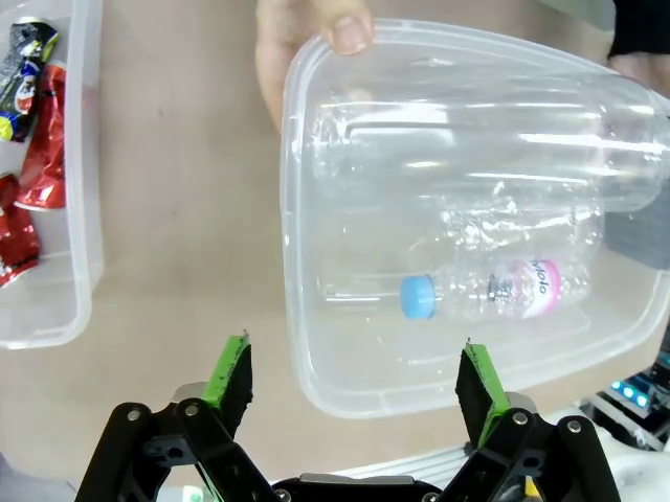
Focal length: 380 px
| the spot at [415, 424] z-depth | 0.444 meters |
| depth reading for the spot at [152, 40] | 0.274 meters |
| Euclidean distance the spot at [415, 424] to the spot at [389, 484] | 0.412 meters |
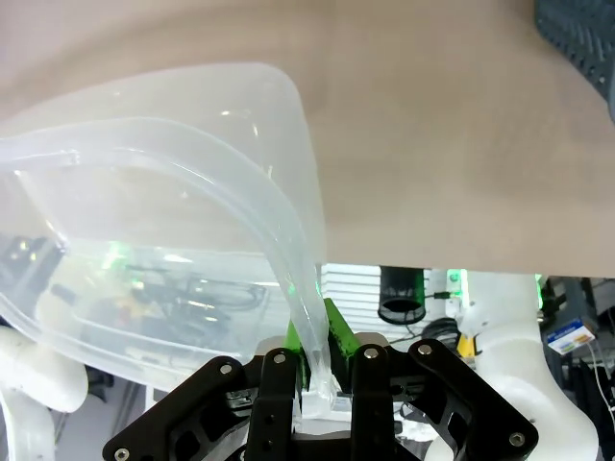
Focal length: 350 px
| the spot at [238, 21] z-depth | 0.224 meters |
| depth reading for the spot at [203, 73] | 0.253 meters |
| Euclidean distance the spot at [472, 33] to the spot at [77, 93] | 0.366 meters |
